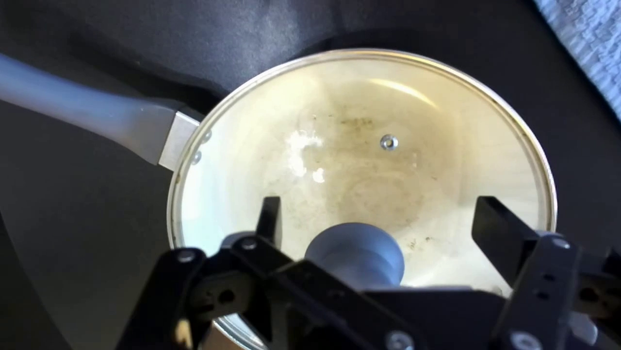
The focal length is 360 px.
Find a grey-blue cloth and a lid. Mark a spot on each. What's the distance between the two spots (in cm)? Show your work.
Grey-blue cloth: at (583, 20), depth ≈ 25.2 cm
Lid: at (363, 132), depth ≈ 30.2 cm
Offset across the image ≈ 16.6 cm
Depth offset = 30.2 - 25.2 = 5.0 cm
Distance = √(offset across the image² + depth offset²) = √(16.6² + 5.0²) = 17.3 cm
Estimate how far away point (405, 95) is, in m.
0.28
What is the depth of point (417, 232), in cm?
33.7
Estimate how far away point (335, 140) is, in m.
0.31
